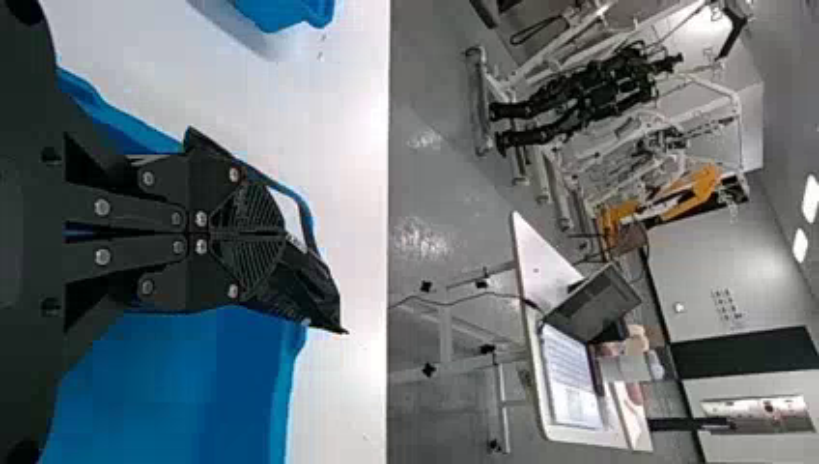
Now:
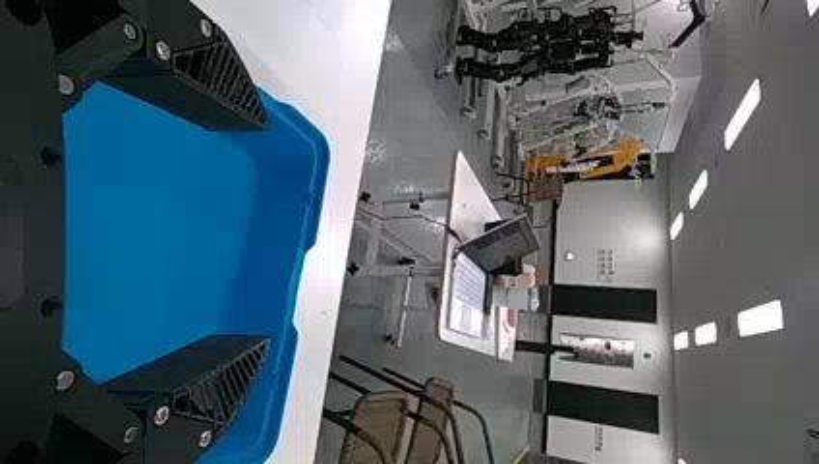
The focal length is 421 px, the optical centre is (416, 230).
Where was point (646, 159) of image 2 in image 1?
[732, 181]
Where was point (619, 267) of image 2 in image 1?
[745, 308]
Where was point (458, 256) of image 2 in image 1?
[544, 329]
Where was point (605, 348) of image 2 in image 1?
[766, 411]
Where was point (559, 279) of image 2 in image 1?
[676, 336]
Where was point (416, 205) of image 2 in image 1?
[482, 283]
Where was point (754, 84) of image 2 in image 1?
out of view
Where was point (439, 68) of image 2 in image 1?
[479, 146]
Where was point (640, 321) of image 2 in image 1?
[800, 369]
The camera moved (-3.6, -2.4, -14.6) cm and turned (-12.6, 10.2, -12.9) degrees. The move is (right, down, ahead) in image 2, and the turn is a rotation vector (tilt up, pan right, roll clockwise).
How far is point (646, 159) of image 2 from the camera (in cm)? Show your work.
Same point in image 1: (732, 181)
Lens distortion: small
Corrected for the turn = (732, 181) rotated by (12.6, -10.2, 12.9) degrees = (648, 155)
Parallax in y = 155 − 159 = -4 px, too small to triangulate
Depth by eye ≈ 606.5 cm
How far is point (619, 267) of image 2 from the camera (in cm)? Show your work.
Same point in image 1: (745, 308)
Lens distortion: small
Corrected for the turn = (745, 308) rotated by (12.6, -10.2, 12.9) degrees = (619, 266)
Parallax in y = 266 − 267 = -1 px, too small to triangulate
Depth by eye ≈ 770.9 cm
